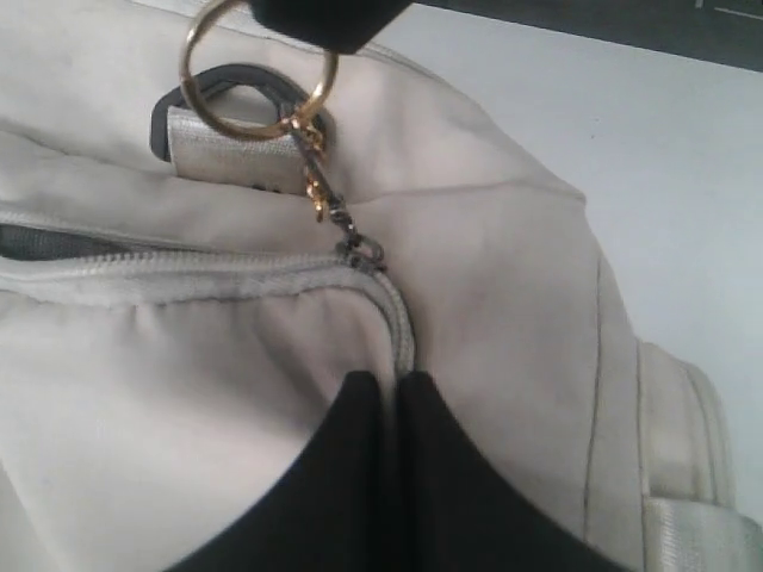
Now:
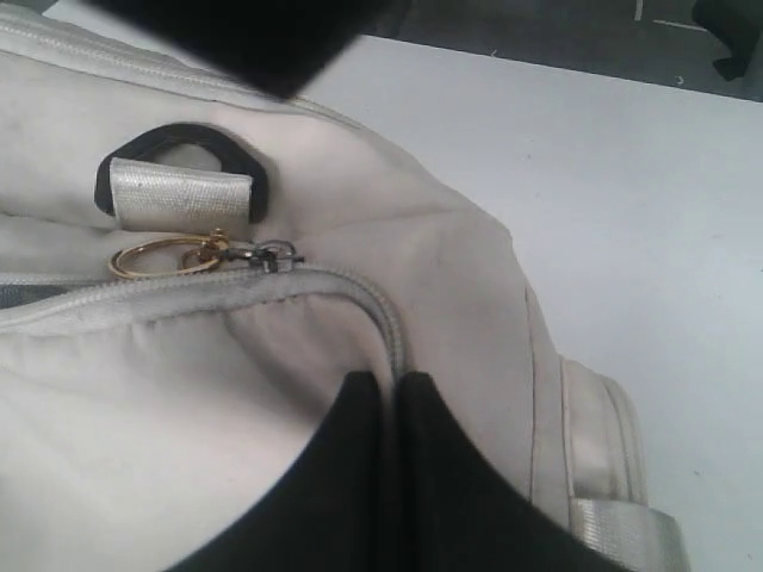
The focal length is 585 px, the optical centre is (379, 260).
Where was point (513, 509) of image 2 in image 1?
on the gripper
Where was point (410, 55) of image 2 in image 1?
[474, 29]
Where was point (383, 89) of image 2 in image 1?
[444, 64]
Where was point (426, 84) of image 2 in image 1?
[489, 59]
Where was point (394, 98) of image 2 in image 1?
[455, 73]
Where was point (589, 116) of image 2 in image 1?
[665, 98]
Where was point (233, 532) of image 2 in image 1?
on the gripper
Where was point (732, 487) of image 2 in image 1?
out of view
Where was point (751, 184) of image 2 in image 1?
out of view
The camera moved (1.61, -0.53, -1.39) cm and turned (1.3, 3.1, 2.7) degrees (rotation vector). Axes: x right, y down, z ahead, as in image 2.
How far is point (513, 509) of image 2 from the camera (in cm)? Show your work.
In image 1: it moves with the camera, so can't triangulate
Depth by eye ≈ 7.1 cm
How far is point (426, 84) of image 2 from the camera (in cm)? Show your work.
In image 1: (489, 59)
Lens distortion: small
With the camera's turn undone = (489, 59) rotated by (-1.3, -3.1, -2.7) degrees = (447, 71)
Parallax in x = 447 - 426 = 21 px
Pixels from centre = 447 - 379 = 68 px
Depth = (focal length * move right - pixels from centre * move ahead) / parallax = (585 * 1.61 - 68 * (-1.39)) / 21 = (941.85 - (-94.52)) / 21 = 1036.37 / 21 = 49.4 cm
